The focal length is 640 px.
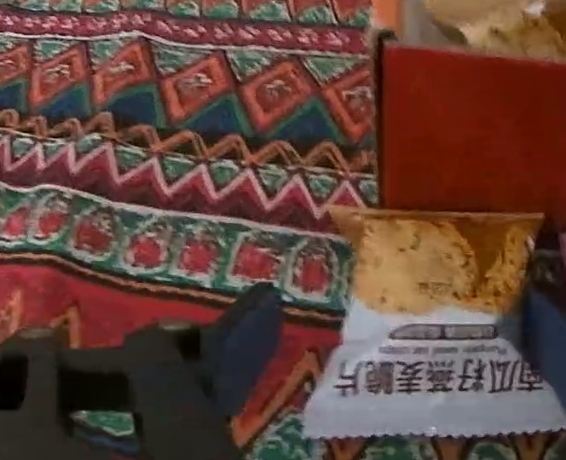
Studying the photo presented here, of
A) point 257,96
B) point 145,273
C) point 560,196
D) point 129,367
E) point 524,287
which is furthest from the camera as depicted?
point 257,96

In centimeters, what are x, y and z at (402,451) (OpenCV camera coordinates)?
(2.8, 5.7, 15.3)

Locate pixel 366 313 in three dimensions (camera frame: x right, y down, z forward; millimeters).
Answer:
(20, 20, 155)

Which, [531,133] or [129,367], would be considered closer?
[129,367]

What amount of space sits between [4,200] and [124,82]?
7.8 centimetres

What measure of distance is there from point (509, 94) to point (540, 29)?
0.141 ft

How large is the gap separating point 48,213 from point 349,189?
10.7 cm

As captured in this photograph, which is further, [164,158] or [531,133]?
[164,158]

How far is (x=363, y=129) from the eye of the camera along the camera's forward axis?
236 millimetres

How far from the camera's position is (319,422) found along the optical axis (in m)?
0.148

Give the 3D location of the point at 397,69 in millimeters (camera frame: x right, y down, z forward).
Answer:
(28, -40, 152)

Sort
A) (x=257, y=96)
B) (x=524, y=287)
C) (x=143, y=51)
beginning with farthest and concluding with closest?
(x=143, y=51) → (x=257, y=96) → (x=524, y=287)

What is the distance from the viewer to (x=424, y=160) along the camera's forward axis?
0.568 ft

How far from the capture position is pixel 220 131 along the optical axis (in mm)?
243

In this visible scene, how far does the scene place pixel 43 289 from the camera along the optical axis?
0.194 m

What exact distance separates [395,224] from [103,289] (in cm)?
9.3

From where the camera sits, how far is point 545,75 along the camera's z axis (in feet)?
0.469

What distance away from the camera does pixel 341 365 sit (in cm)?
15.0

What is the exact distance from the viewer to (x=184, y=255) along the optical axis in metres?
0.203

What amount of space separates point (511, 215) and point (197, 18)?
196 millimetres

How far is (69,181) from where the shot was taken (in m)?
0.226

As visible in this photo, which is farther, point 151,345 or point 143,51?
point 143,51

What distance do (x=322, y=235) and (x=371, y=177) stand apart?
3.1cm
